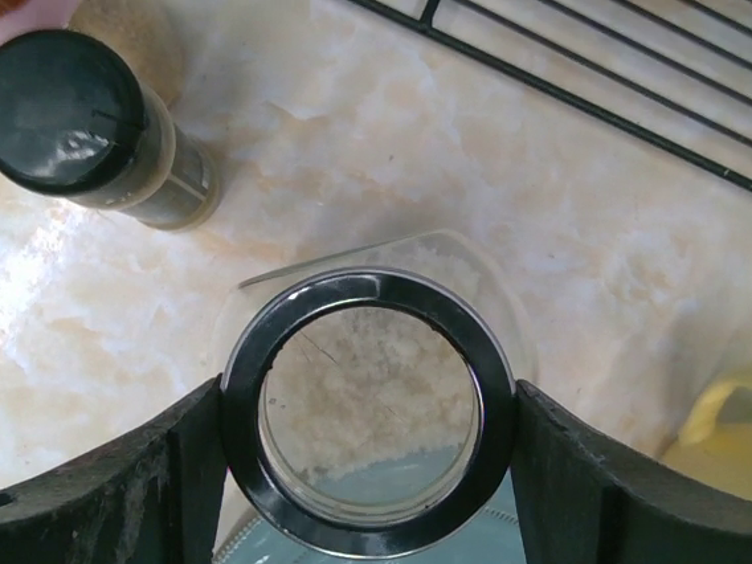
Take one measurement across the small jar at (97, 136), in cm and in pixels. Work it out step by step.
Physical span ≈ 3.7 cm
Edge pixels: (77, 203), (121, 58)
Apparent span = √((121 - 77)² + (203 - 58)²) = 152 px
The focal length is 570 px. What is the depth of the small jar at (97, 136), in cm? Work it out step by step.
Distance = focal length · physical span / apparent span = 570 · 3.7 / 152 = 13.9 cm
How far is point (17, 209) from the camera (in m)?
0.237
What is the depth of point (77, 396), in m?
0.242
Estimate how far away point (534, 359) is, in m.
0.257
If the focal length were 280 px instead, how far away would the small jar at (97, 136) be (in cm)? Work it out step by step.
Distance = focal length · physical span / apparent span = 280 · 3.7 / 152 = 6.8 cm
